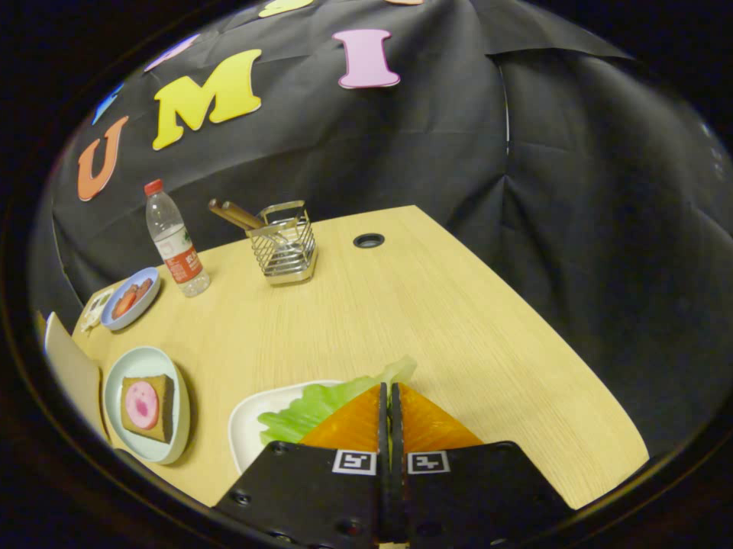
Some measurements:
the point at x=217, y=267 depth estimate	421 mm
the point at x=253, y=383 distance from viewpoint	202 mm
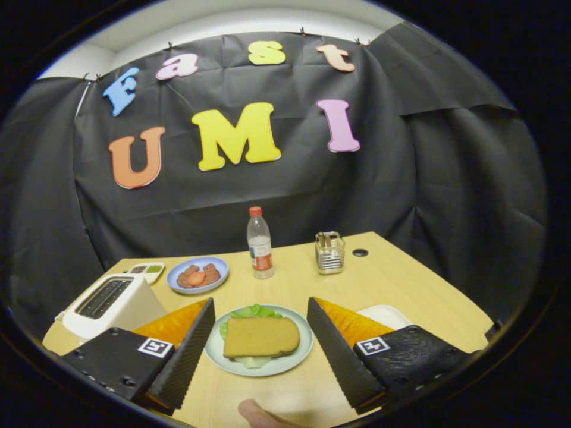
the point at x=137, y=244 depth estimate	696 mm
the point at x=370, y=190 distance from viewpoint	872 mm
